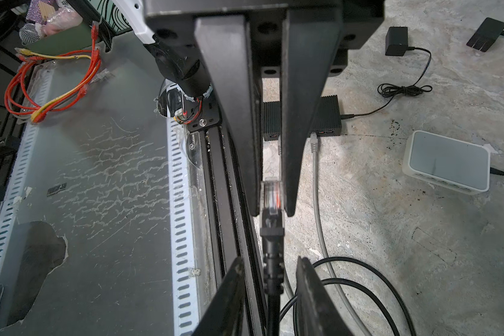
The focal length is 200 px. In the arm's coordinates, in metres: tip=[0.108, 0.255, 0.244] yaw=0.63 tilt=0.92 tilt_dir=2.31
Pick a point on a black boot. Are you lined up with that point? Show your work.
Black boot: pixel (272, 234)
Where the gripper would land if lowered vertically: (267, 268)
Gap right in the picture ≈ 0.004 m
Gap up in the picture ≈ 0.012 m
Picture right, in the arm's axes = (cos(yaw), sin(yaw)) = (cos(0.63), sin(0.63)) = (0.808, 0.589)
Picture up, in the arm's axes = (-sin(yaw), cos(yaw)) = (-0.589, 0.808)
Move = gap right × picture right + gap up × picture up = 0.004 × (0.808, 0.589) + 0.012 × (-0.589, 0.808) = (-0.004, 0.012) m
New position = tip + move = (0.108, 0.255) + (-0.004, 0.012) = (0.104, 0.267) m
Distance to move = √((-0.004)² + 0.012²) = 0.013 m
Lined up (within 0.02 m)? 0.013 < 0.02, so yes
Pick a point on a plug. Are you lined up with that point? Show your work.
Plug: pixel (272, 193)
Where the gripper would land if lowered vertically: (267, 268)
Gap right in the picture ≈ 0.004 m
Gap up in the picture ≈ 0.029 m
Picture right, in the arm's axes = (cos(yaw), sin(yaw)) = (cos(0.63), sin(0.63)) = (0.808, 0.589)
Picture up, in the arm's axes = (-sin(yaw), cos(yaw)) = (-0.589, 0.808)
Move = gap right × picture right + gap up × picture up = 0.004 × (0.808, 0.589) + 0.029 × (-0.589, 0.808) = (-0.014, 0.026) m
New position = tip + move = (0.108, 0.255) + (-0.014, 0.026) = (0.094, 0.281) m
Distance to move = √((-0.014)² + 0.026²) = 0.030 m
Lined up (within 0.02 m)? 0.030 ≥ 0.02, so no
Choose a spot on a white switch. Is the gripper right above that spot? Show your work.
White switch: pixel (446, 164)
Where the gripper would land if lowered vertically: (267, 268)
Gap right in the picture ≈ 0.241 m
Gap up in the picture ≈ 0.117 m
Picture right, in the arm's axes = (cos(yaw), sin(yaw)) = (cos(0.63), sin(0.63)) = (0.808, 0.589)
Picture up, in the arm's axes = (-sin(yaw), cos(yaw)) = (-0.589, 0.808)
Move = gap right × picture right + gap up × picture up = 0.241 × (0.808, 0.589) + 0.117 × (-0.589, 0.808) = (0.126, 0.236) m
New position = tip + move = (0.108, 0.255) + (0.126, 0.236) = (0.234, 0.491) m
Distance to move = √(0.126² + 0.236²) = 0.268 m
Lined up (within 0.02 m)? 0.268 ≥ 0.02, so no
